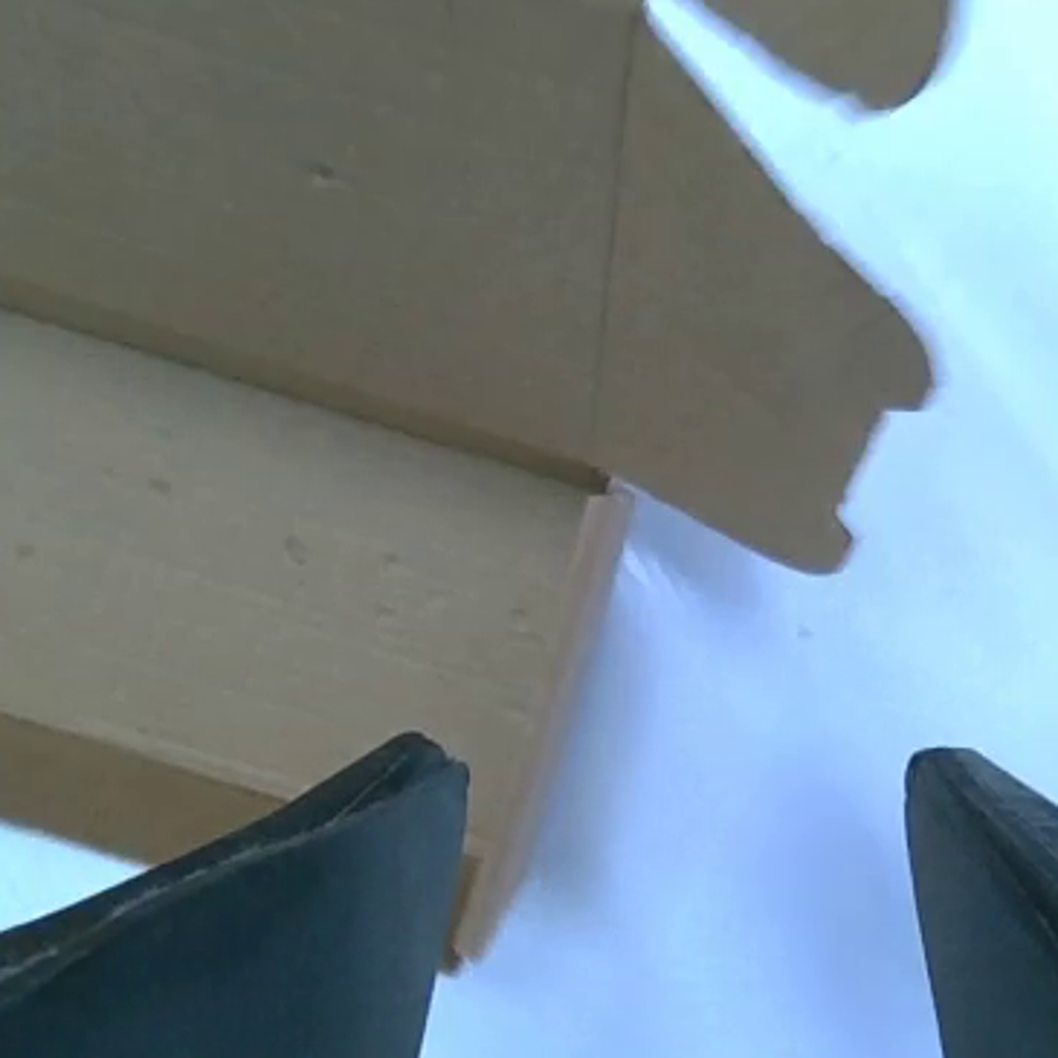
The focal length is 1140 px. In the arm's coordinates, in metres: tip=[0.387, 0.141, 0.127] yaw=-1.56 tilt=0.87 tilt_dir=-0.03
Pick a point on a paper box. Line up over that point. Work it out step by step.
Paper box: at (178, 386)
Going straight down, the gripper lands at: (661, 704)
Offset right in the image ~ -0.110 m
Offset up in the image ~ 0.071 m
Image right, in the arm's axes = (cos(yaw), sin(yaw)) = (cos(-1.56), sin(-1.56)) = (0.011, -1.000)
Image up, in the arm's axes = (-sin(yaw), cos(yaw)) = (1.000, 0.011)
Move = offset right * image right + offset up * image up = -0.110 * (0.011, -1.000) + 0.071 * (1.000, 0.011) = (0.070, 0.111) m
Goal = tip + move = (0.387, 0.141) + (0.070, 0.111) = (0.457, 0.252) m
Length of the move = sqrt(0.070**2 + 0.111**2) = 0.131 m
Lined up to begin with (within 0.02 m)? 0.131 >= 0.02, so no
